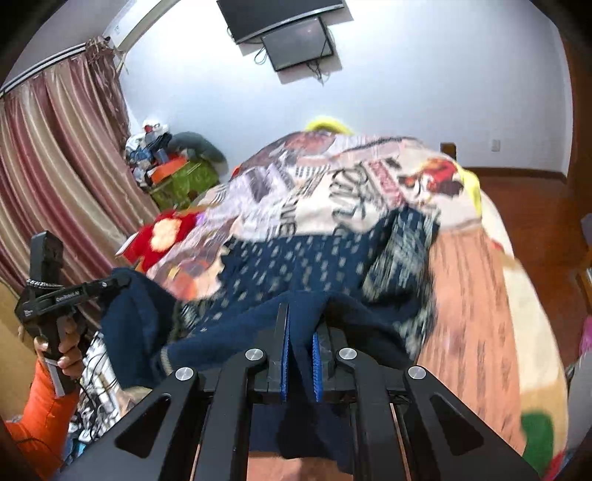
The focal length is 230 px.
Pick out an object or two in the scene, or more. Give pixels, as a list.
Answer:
- screen (296, 41)

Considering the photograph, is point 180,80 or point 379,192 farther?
point 180,80

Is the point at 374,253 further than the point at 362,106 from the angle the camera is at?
No

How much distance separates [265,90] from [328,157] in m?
1.029

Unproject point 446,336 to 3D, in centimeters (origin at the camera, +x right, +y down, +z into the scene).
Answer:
(16.2, 9.6, 19.9)

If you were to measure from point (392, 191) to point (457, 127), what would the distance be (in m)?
1.298

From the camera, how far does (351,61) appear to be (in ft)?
3.318

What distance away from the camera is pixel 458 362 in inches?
6.67

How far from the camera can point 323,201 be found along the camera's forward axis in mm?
460

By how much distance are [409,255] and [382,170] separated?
13.12 inches

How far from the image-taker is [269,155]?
0.813m

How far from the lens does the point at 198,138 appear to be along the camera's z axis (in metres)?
1.489

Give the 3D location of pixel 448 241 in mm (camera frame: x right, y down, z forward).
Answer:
(226, -13, 289)

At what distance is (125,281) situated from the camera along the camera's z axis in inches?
9.41

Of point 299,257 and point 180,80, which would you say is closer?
point 299,257

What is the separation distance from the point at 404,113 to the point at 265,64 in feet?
3.187

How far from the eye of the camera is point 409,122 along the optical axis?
1.202m

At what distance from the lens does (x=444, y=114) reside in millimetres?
1071
